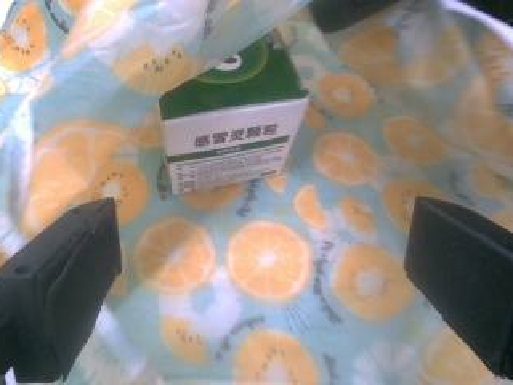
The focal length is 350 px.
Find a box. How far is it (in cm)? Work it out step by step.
Position in the image: (234, 121)
Edge pixels: (165, 165), (301, 86)
Size in pixels = sqrt((301 - 165)**2 + (165 - 86)**2) = 157 px
Physical size ~ 8.4 cm
Distance from the camera = focal length * physical size / size in pixels = 350 * 8.4 / 157 = 18.7 cm
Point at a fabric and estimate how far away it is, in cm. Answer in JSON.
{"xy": [266, 265], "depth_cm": 20.9}
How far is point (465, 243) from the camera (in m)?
0.075
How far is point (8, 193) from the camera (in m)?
0.121
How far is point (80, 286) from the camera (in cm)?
7.4
